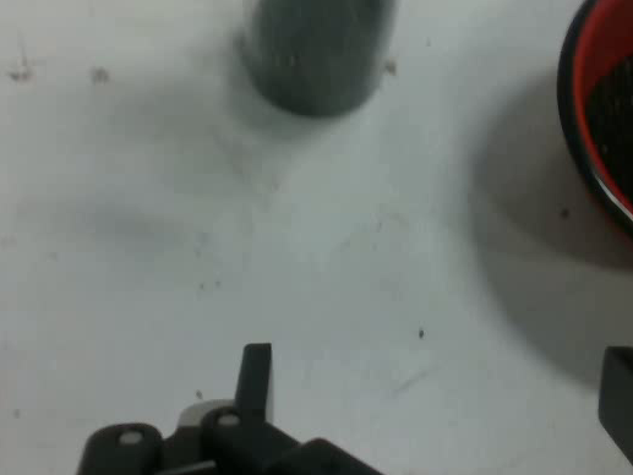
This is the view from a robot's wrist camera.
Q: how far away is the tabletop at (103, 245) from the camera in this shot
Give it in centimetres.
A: 30.7 centimeters
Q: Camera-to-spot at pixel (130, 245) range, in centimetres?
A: 30.7 centimeters
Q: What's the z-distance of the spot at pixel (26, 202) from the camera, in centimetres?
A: 31.2 centimeters
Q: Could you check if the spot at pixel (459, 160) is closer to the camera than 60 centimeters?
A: yep
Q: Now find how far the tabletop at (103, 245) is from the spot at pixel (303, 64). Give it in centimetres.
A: 11.1 centimeters
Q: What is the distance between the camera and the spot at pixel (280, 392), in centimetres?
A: 29.0 centimeters
